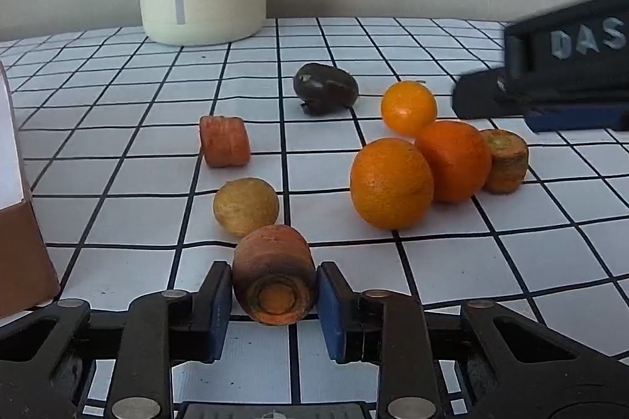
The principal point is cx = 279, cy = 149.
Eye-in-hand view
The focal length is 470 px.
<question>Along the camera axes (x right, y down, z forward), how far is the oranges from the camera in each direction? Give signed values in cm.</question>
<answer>[4.8, 0.9, 18.7]</answer>
